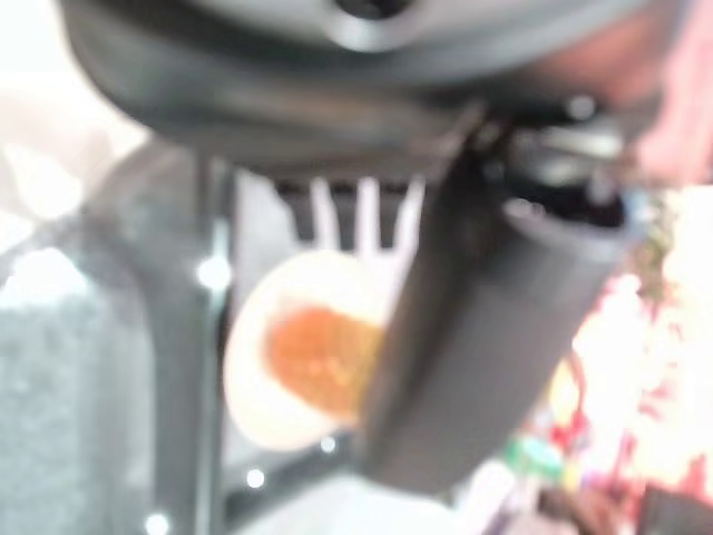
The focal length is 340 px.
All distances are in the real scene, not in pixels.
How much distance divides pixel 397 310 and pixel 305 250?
0.246 metres

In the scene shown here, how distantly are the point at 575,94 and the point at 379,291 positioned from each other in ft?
1.161

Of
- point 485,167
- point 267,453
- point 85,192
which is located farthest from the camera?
point 267,453

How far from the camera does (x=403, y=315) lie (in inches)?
2.63

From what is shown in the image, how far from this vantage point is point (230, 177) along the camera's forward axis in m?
0.230

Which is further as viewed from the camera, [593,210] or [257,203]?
[257,203]

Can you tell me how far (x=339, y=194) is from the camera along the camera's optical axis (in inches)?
5.22

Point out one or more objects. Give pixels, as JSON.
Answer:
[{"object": "plate", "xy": [251, 375]}, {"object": "pineapple", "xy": [318, 357]}]

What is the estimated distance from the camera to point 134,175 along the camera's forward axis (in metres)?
0.220

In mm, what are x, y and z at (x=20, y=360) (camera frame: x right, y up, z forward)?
(-188, -43, 180)

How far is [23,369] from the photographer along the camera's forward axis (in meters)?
0.181

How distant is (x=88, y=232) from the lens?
0.669 ft

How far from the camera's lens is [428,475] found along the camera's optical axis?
0.274 feet

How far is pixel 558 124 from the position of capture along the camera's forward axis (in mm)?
52

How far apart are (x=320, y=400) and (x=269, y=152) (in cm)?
22.2

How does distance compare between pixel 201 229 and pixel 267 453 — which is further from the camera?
pixel 267 453

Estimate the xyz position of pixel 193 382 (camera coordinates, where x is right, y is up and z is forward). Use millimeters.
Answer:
(-121, -69, 230)

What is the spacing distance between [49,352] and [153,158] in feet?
0.428
